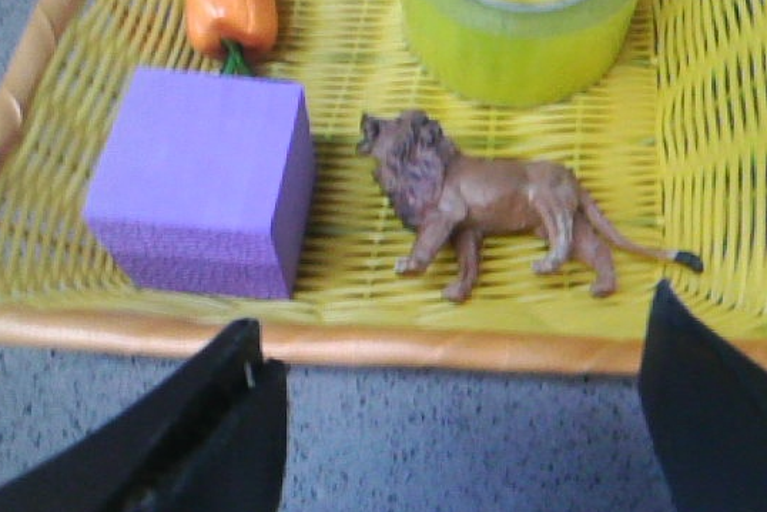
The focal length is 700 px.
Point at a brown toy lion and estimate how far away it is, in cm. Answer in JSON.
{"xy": [446, 194], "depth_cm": 26.3}
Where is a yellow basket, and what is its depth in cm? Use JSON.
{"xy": [697, 141], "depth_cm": 29.2}
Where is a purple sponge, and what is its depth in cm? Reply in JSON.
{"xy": [197, 206], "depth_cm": 22.7}
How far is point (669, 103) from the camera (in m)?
0.32
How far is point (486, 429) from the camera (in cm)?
26.2
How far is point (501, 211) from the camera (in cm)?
26.4
